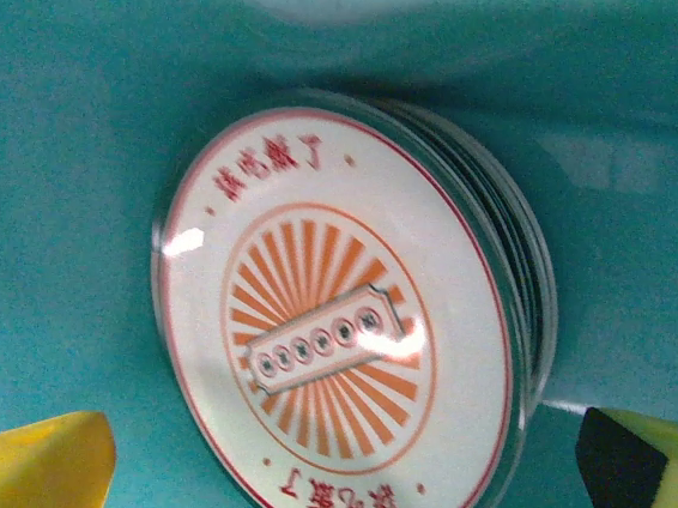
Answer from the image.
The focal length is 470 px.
<question>i need the depth for the spot at (640, 193)
[A] 183 millimetres
[B] 49 millimetres
[C] 353 millimetres
[D] 94 millimetres</question>
<answer>A</answer>
<question>the spot at (290, 452) vs the spot at (659, 431), which is further away
[A] the spot at (290, 452)
[B] the spot at (659, 431)</question>
<answer>A</answer>
<question>Judge whether the spot at (531, 151) lies more than 120 millimetres away from the camera.
[A] Yes
[B] No</question>
<answer>A</answer>
<question>Give me the depth of the spot at (352, 284).
[A] 83 millimetres
[B] 259 millimetres
[C] 121 millimetres
[D] 177 millimetres</question>
<answer>D</answer>
<question>depth of the spot at (619, 198)
[A] 397 millimetres
[B] 186 millimetres
[C] 848 millimetres</question>
<answer>B</answer>
<question>Estimate the camera's range to the spot at (176, 124).
[A] 250 millimetres
[B] 150 millimetres</question>
<answer>A</answer>
